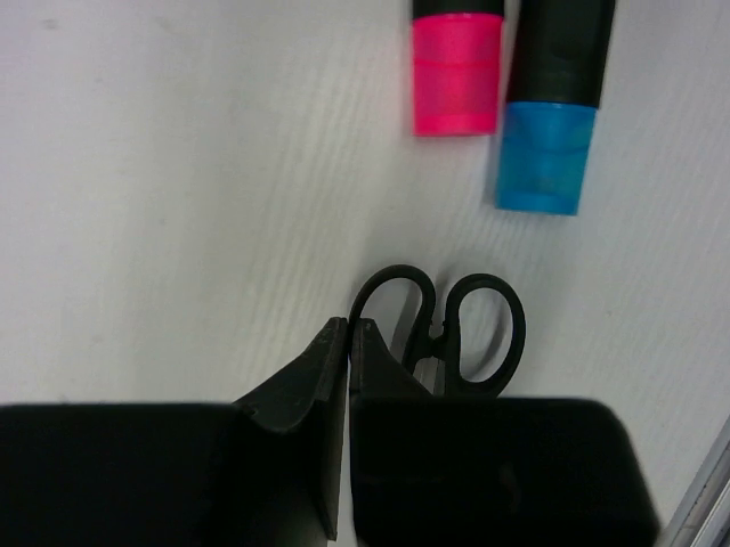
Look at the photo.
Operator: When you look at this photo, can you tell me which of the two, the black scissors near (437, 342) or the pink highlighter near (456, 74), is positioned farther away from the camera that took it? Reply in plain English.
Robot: The black scissors lies farther out.
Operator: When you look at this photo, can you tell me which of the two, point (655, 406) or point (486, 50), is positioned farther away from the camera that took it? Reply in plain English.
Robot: Point (655, 406) lies farther out.
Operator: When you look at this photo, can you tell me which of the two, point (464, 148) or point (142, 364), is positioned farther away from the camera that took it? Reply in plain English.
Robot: Point (142, 364) lies farther out.
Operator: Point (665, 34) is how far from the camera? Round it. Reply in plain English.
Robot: That's 13 centimetres.
